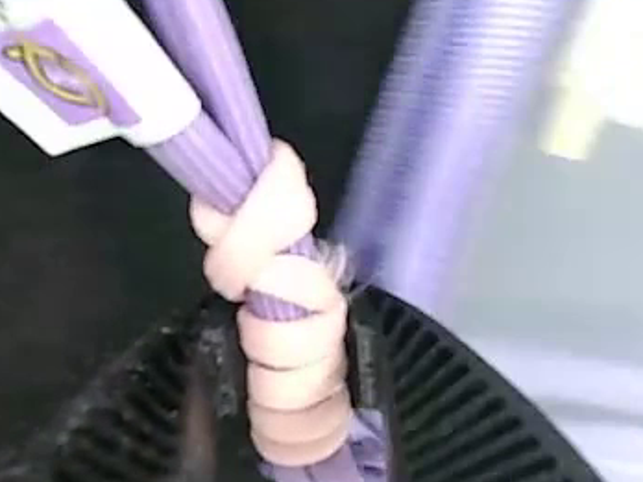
viewer distance to the point at [571, 106] - 0.142 metres
farther target (the point at [289, 292], the point at [89, 324]) - the point at [89, 324]
point-to-point distance the point at [174, 464]–the point at [610, 152] - 0.095 metres
camera depth of the point at [418, 268] - 0.145 metres
the point at [174, 464] depth from viewpoint - 0.097 metres
range to the point at [610, 152] - 0.149 metres
